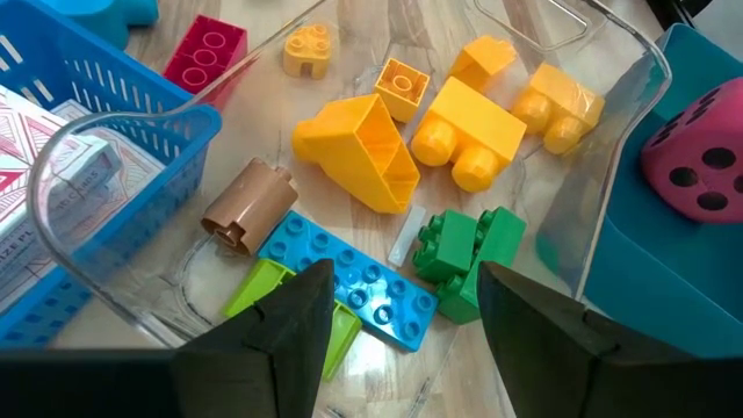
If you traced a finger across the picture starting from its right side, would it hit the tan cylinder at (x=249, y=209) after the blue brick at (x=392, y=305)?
yes
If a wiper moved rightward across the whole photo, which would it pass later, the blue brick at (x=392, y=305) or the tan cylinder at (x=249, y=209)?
the blue brick
